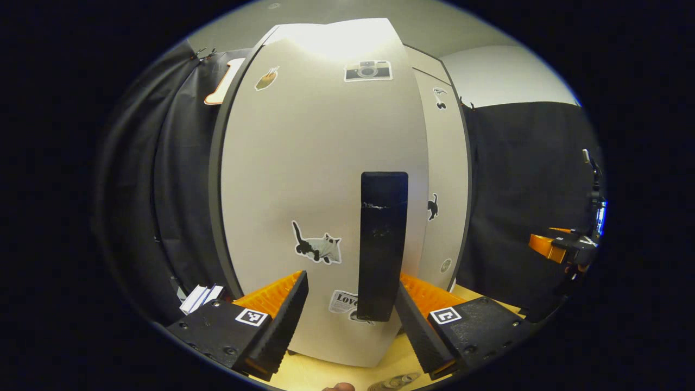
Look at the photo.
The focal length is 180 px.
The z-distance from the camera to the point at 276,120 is 14.8cm.
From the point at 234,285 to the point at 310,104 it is 27.3cm.
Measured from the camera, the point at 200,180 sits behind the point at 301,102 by 27.4cm.
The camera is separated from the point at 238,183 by 16.2cm.
